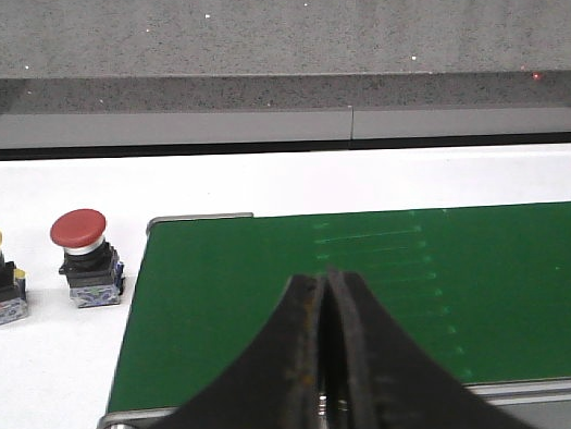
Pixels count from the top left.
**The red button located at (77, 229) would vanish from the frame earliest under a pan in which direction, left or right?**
right

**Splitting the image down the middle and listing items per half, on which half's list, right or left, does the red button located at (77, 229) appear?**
left

